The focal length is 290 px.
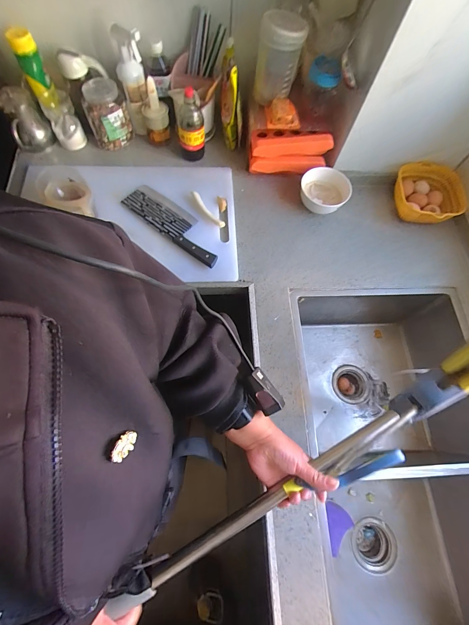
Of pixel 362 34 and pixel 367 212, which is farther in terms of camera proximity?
pixel 367 212

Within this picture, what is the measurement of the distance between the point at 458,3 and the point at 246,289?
24.05 inches

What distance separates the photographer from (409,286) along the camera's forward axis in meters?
0.736

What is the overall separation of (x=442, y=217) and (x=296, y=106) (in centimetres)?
45.7

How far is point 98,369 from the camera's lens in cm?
18.5

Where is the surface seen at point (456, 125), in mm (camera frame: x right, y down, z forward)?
(521, -440, 701)

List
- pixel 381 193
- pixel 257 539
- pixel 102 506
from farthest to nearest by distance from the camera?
pixel 257 539
pixel 381 193
pixel 102 506

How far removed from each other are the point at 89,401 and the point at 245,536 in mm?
1192

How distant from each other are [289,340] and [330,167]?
48.4cm

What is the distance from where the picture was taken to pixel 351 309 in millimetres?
813

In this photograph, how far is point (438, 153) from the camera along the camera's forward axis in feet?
2.511

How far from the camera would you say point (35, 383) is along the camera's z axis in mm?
148

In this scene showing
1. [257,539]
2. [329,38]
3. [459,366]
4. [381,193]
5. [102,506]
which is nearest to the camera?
[102,506]

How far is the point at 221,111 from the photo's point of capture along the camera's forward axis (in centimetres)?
78.3

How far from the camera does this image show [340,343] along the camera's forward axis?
884 millimetres

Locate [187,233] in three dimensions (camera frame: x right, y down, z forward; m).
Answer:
(-0.118, -0.195, 0.723)

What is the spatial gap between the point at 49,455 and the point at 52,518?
0.032 m

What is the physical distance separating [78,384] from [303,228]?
706 millimetres

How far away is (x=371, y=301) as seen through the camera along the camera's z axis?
2.532 feet

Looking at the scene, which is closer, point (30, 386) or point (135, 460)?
point (30, 386)

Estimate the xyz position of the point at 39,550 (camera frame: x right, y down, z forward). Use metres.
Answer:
(-0.098, 0.119, 0.144)

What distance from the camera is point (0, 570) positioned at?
147mm
